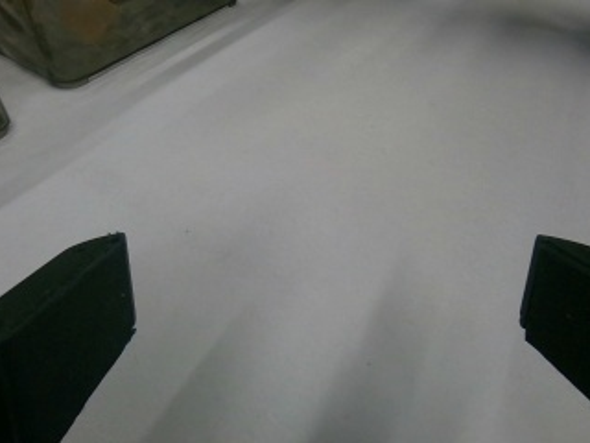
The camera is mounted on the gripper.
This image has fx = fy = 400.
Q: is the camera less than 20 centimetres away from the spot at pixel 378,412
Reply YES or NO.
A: YES.
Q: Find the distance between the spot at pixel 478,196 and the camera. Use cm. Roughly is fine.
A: 19 centimetres.
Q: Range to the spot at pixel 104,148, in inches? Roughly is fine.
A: 7 inches.
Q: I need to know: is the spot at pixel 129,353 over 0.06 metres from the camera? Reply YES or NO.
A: YES.
